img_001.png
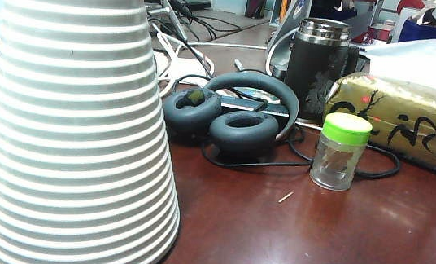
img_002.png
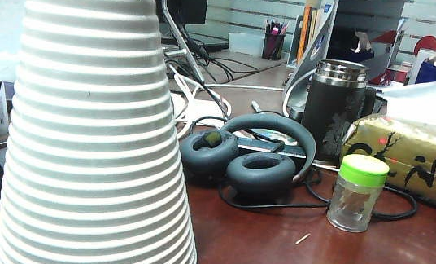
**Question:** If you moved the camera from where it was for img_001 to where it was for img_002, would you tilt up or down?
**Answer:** Up

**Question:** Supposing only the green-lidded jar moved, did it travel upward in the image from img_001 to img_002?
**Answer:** No

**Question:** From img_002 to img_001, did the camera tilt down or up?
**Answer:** Down

